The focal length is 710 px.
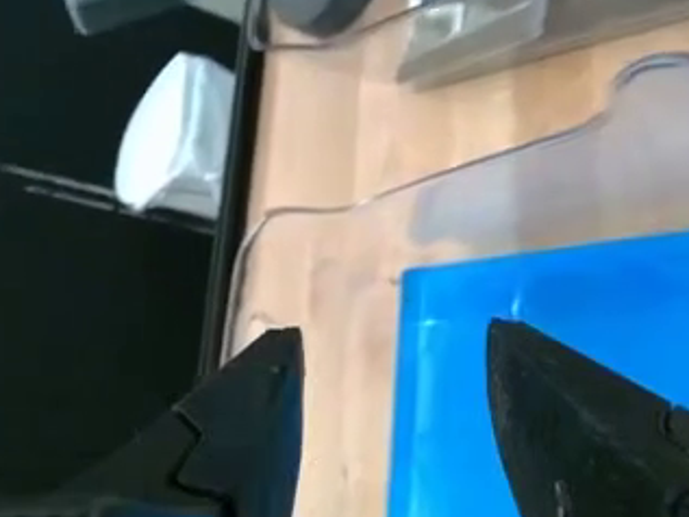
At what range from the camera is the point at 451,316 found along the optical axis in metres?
0.331

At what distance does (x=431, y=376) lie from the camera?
33.5 cm

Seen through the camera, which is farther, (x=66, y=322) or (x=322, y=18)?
(x=66, y=322)

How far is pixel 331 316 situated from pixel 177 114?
1.246 metres

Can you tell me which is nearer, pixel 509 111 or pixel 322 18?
pixel 509 111

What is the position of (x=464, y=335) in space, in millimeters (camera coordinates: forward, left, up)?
(322, -53, -34)

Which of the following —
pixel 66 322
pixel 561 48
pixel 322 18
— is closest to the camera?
pixel 561 48

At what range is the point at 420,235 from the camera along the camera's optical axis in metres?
0.409

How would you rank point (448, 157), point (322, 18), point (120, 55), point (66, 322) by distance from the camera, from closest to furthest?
1. point (448, 157)
2. point (322, 18)
3. point (66, 322)
4. point (120, 55)

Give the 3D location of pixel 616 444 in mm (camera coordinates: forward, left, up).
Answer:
(69, -26, -18)

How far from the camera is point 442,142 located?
1.339 ft

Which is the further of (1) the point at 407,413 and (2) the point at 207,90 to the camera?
(2) the point at 207,90

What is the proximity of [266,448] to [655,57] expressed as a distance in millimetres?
287

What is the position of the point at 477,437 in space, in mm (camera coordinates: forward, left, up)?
(303, -56, -75)

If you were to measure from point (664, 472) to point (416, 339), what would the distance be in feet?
0.939

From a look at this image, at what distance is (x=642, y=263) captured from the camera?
0.835ft

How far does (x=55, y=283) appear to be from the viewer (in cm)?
189.6

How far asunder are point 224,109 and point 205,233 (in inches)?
23.28

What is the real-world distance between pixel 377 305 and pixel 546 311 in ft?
0.514

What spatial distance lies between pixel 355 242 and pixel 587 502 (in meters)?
0.390

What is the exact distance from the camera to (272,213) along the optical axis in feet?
1.853

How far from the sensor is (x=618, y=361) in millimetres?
255

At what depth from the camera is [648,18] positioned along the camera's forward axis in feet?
0.979
